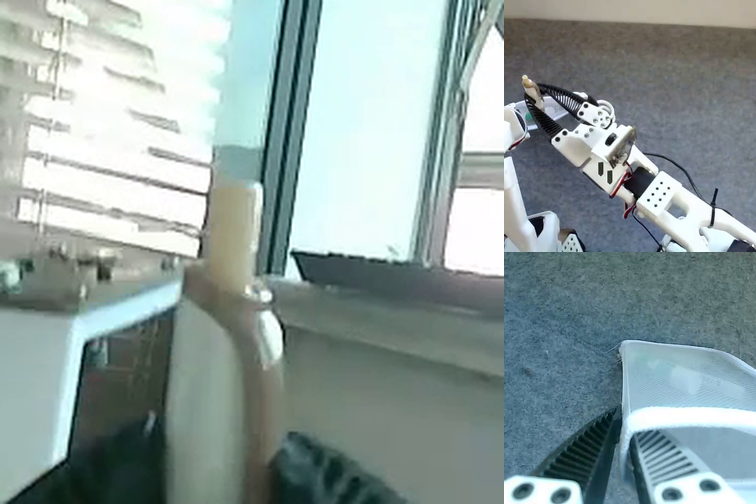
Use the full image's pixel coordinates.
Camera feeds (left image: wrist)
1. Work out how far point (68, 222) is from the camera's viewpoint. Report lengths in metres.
roughly 0.657 m
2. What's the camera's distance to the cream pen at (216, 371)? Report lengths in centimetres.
roughly 11.4 cm
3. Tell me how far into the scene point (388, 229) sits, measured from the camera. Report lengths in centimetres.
roughly 76.5 cm
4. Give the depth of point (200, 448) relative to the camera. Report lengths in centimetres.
roughly 11.6 cm
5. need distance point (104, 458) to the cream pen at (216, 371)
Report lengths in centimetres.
roughly 1.7 cm
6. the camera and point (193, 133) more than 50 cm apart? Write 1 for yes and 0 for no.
1
